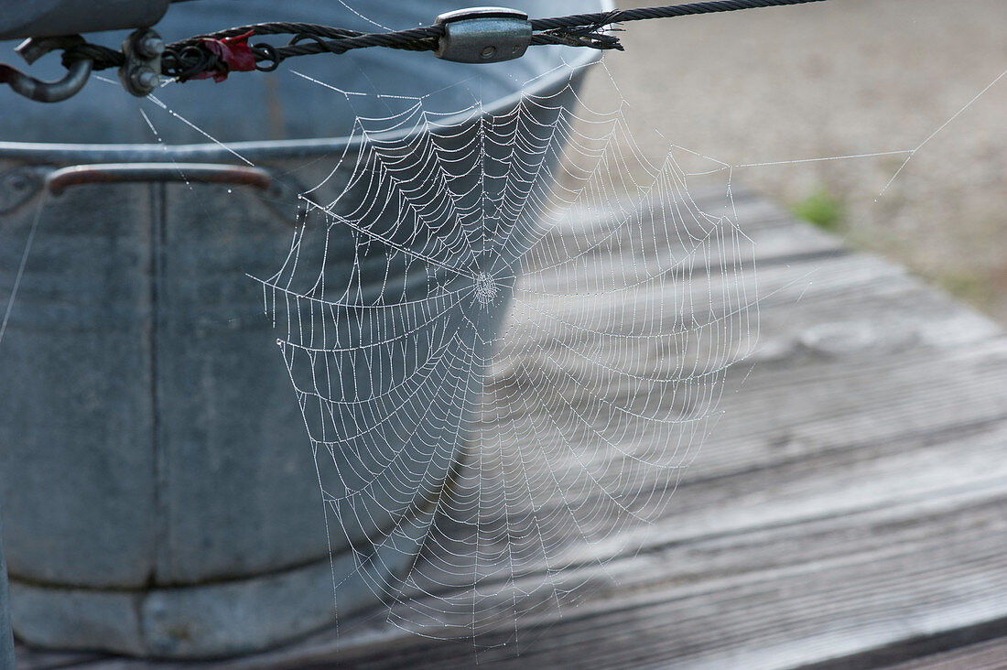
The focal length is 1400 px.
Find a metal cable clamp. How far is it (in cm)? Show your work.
Position in the image: (483, 34)
Edges: (440, 37), (531, 31)
Size in the image = sqrt((531 - 440)^2 + (37 - 31)^2) = 91 px
Actual size ≈ 3.8 cm
Depth = focal length * actual size / size in the image = 1400 * 3.8 / 91 = 58.5 cm
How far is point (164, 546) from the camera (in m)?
0.852
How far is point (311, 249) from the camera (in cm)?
78.3
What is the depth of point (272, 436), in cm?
83.7
